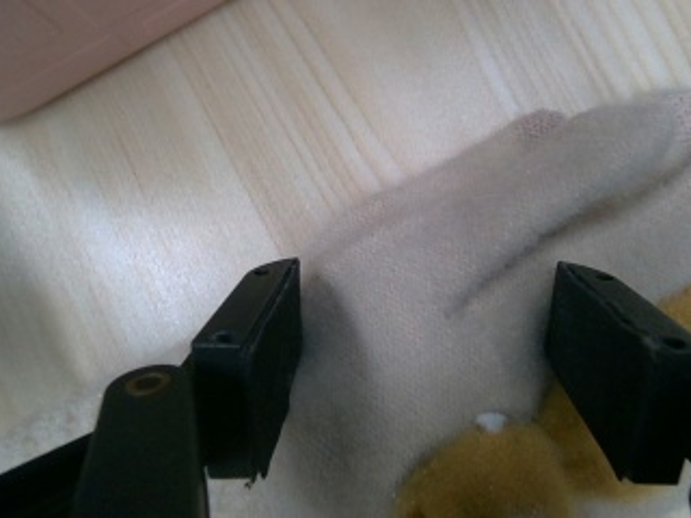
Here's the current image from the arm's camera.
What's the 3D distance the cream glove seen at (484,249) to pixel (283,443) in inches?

roughly 2.4 in

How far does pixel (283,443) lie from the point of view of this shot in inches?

Looks like 4.2 in.

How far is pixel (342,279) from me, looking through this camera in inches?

4.1 in.

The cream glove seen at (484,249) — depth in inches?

I'd say 3.9 in.

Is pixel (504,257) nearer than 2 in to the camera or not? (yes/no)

no

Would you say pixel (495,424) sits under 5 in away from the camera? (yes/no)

yes

